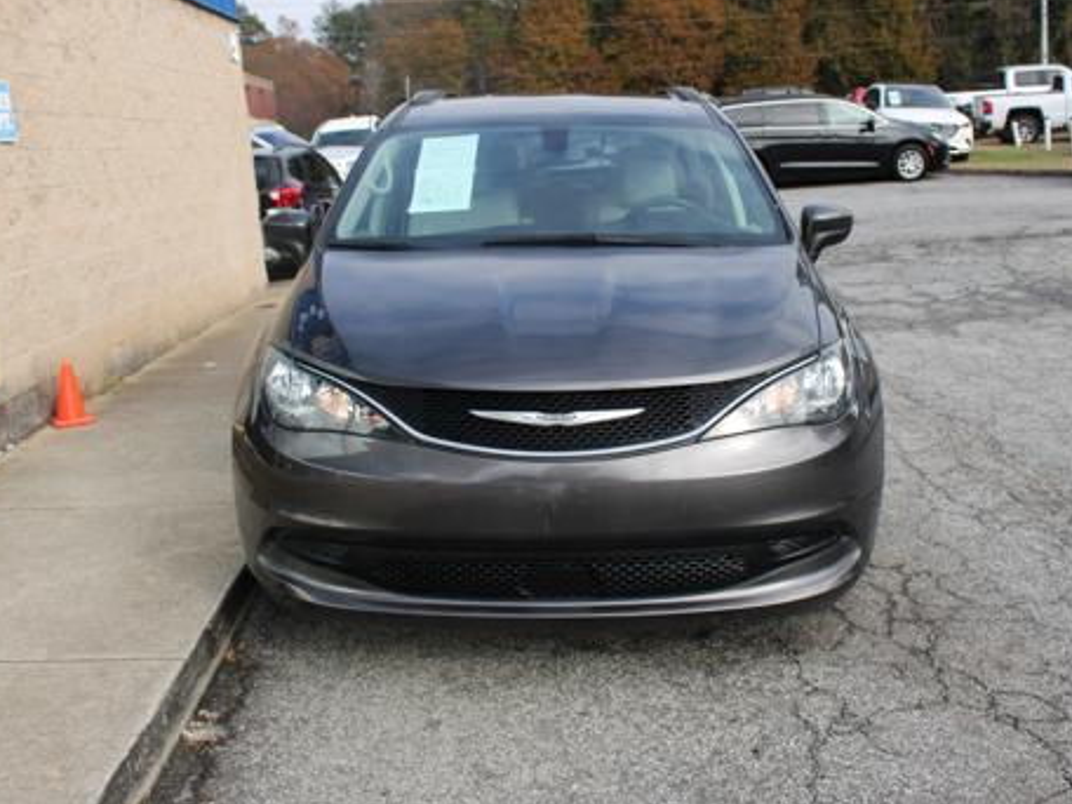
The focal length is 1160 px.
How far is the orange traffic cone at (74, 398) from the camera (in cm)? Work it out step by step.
Edge pixels: (65, 359), (59, 428)
Real span ≈ 35.3 cm
Span in pixels = √((65 - 59)² + (428 - 359)²) = 69 px
Distance from the camera = focal length · real span / span in pixels = 1160 · 35.3 / 69 = 593.4 cm
